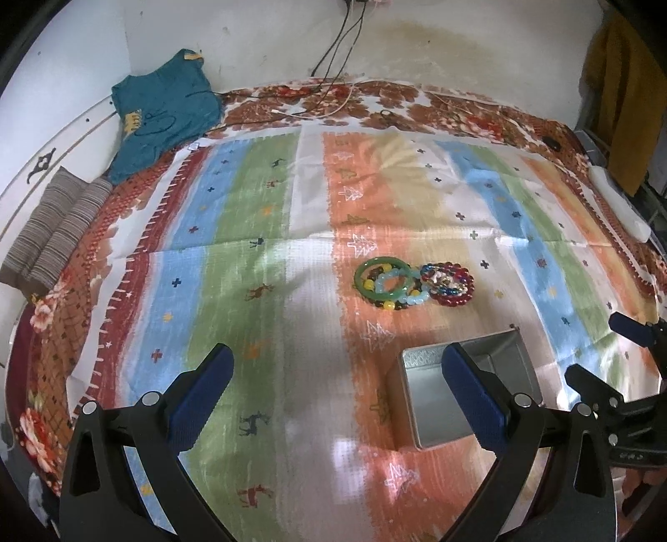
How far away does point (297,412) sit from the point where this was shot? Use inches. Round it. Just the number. 9
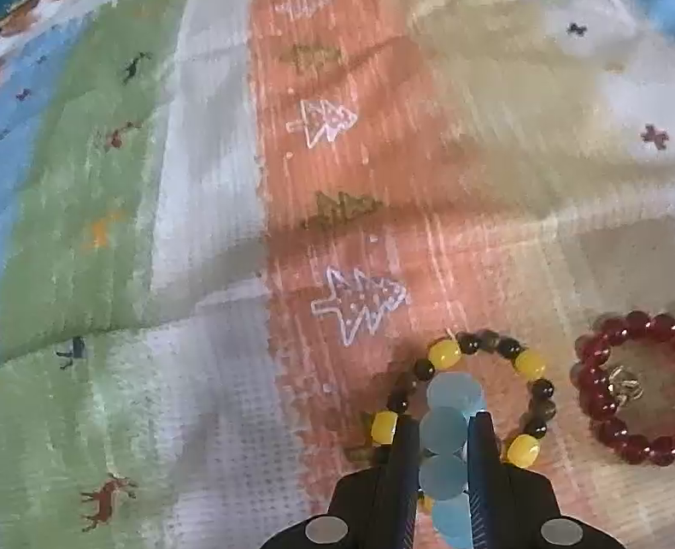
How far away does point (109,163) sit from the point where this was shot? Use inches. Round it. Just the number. 13
